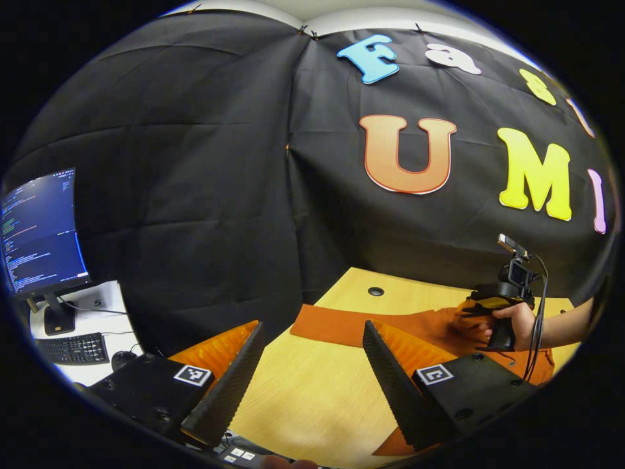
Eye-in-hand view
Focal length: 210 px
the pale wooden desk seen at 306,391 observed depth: 23.6cm.
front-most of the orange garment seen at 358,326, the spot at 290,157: The orange garment seen at 358,326.
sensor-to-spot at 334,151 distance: 62.0cm.
